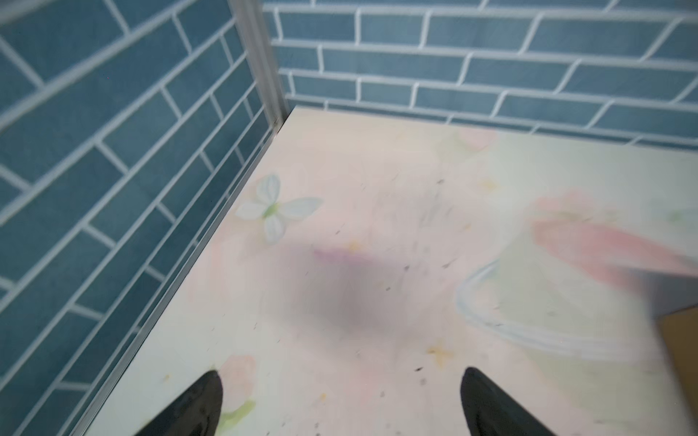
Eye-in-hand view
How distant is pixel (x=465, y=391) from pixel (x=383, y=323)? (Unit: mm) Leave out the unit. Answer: 164
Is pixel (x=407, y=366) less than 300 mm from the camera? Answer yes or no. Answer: Yes
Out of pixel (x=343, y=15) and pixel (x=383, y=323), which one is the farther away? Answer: pixel (x=343, y=15)
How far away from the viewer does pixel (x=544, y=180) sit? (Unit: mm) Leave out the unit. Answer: 326
